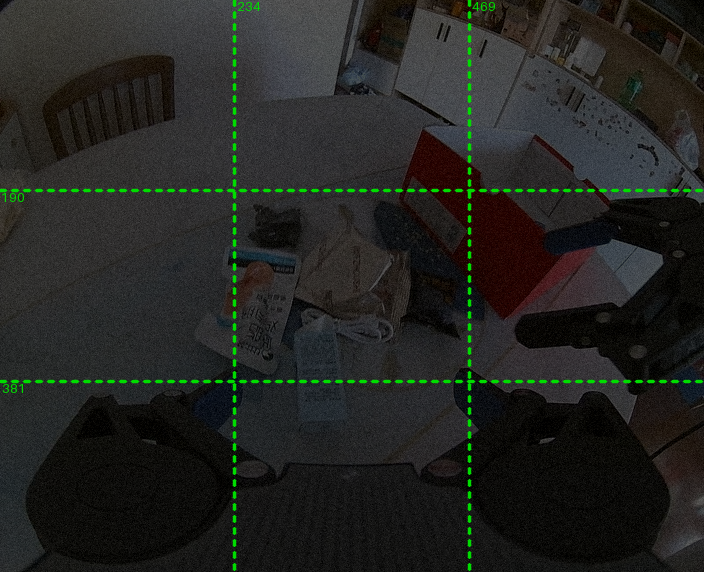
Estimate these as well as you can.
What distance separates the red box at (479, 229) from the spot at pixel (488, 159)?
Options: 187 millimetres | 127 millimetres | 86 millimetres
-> 187 millimetres
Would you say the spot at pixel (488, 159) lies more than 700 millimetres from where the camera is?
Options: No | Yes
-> No
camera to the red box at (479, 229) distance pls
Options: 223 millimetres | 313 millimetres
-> 313 millimetres
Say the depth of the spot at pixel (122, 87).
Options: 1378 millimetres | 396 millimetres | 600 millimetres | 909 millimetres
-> 600 millimetres
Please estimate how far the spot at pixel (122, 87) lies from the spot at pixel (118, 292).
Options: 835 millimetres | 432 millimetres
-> 835 millimetres
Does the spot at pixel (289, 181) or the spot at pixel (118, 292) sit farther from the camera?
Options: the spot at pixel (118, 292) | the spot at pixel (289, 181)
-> the spot at pixel (289, 181)
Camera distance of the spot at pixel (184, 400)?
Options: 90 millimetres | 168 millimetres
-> 90 millimetres
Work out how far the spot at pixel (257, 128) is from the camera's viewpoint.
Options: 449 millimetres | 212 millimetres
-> 449 millimetres
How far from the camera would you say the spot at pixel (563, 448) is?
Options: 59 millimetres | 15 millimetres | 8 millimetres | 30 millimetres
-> 59 millimetres
